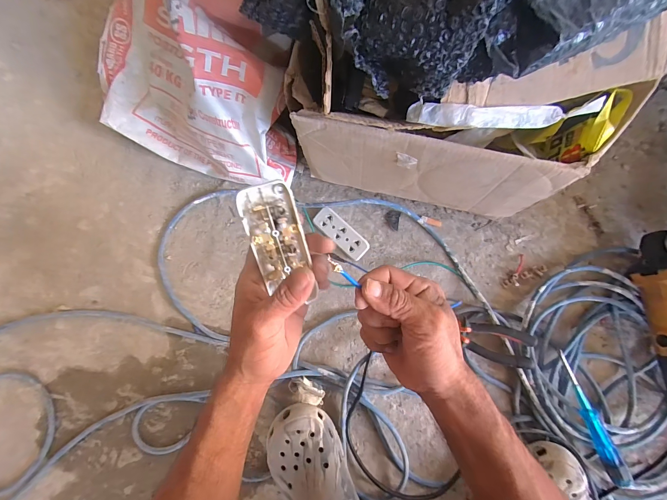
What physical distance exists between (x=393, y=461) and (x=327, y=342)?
21.6 centimetres

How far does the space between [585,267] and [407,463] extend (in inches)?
17.13

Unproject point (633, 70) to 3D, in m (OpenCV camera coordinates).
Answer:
(0.300, -0.180, 0.303)

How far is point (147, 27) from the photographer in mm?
491

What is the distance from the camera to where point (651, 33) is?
0.29m

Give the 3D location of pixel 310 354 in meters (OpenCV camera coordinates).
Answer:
(-0.039, 0.184, 0.531)

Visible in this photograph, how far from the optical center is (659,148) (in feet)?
1.77

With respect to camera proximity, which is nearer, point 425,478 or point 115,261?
point 425,478

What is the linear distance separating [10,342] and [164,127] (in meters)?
0.47

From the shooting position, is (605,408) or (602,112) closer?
(602,112)

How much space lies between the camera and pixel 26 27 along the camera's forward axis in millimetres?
595

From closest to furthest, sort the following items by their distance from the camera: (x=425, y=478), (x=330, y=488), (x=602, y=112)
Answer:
(x=602, y=112)
(x=330, y=488)
(x=425, y=478)

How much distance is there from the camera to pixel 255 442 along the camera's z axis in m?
0.52

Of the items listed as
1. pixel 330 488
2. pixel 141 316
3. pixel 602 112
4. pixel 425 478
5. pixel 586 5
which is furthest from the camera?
pixel 141 316

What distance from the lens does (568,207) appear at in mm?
546

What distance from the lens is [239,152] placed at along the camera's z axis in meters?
0.48

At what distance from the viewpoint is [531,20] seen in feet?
0.87

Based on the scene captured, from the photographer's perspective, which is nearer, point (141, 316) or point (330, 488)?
point (330, 488)

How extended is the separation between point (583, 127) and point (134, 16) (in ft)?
2.24

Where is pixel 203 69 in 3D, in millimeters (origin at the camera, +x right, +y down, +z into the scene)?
(-176, -245, 409)

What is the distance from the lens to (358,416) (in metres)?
0.51

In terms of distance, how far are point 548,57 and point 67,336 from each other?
2.585ft

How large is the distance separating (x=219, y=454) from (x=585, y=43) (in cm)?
47.4
